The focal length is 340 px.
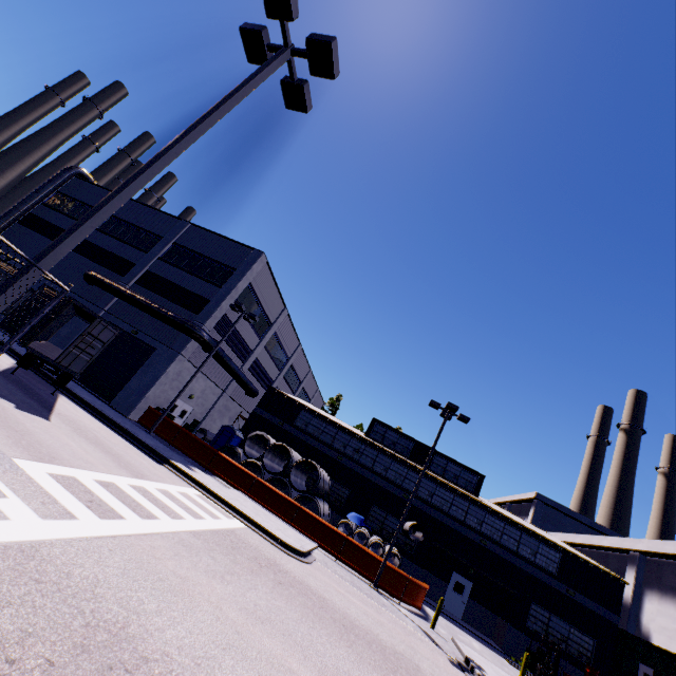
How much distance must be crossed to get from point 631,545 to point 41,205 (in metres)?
57.3

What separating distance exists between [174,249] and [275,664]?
29041mm

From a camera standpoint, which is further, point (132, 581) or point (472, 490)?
point (472, 490)

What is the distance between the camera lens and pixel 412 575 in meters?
24.1

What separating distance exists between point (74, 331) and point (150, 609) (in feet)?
86.0

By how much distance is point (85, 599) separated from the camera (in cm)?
450

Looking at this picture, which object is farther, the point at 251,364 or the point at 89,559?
the point at 251,364

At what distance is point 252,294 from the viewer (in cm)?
2839

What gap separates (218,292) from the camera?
25.5 m

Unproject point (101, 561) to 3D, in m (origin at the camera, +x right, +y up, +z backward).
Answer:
(-3.87, -3.66, -5.54)

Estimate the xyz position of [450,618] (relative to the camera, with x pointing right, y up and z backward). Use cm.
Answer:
(748, -1864, -2247)

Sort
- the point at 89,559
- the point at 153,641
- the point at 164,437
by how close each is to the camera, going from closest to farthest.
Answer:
the point at 153,641
the point at 89,559
the point at 164,437

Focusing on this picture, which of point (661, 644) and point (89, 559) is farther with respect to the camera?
point (661, 644)

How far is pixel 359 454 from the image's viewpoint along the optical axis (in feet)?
93.4

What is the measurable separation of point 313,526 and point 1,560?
1609 cm

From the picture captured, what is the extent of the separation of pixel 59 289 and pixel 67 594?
30482mm

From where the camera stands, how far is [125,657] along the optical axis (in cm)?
400

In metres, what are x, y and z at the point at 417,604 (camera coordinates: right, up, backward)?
(4.17, -13.96, -17.69)

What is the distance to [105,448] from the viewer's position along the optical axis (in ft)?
40.0

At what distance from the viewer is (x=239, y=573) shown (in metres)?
8.56

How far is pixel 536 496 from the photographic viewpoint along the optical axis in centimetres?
4300

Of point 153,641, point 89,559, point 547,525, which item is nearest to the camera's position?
point 153,641

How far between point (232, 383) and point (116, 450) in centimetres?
1806
